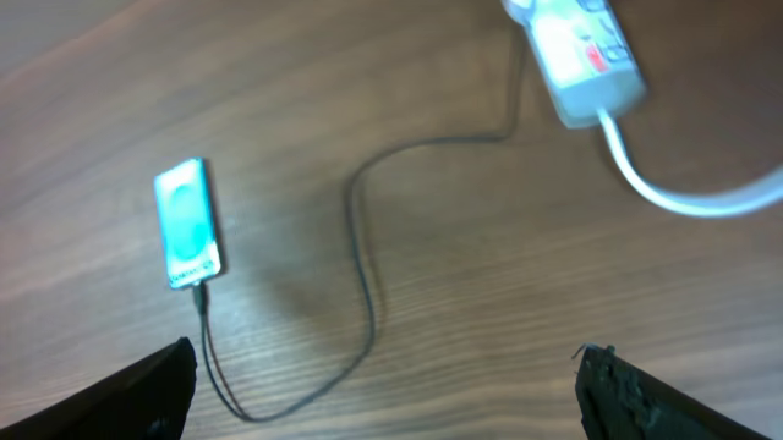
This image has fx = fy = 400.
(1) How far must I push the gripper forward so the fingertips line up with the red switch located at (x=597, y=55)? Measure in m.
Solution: 0.295 m ahead.
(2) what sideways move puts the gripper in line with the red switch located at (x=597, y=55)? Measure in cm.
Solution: Something like 17.8 cm right.
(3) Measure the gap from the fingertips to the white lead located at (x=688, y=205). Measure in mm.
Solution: 330 mm.
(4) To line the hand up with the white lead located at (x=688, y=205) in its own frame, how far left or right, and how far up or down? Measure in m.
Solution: It's 0.240 m right and 0.050 m down in the gripper's frame.
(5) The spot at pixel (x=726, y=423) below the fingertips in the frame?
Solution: Yes.
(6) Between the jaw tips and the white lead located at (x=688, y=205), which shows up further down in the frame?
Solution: The jaw tips are further down in the frame.
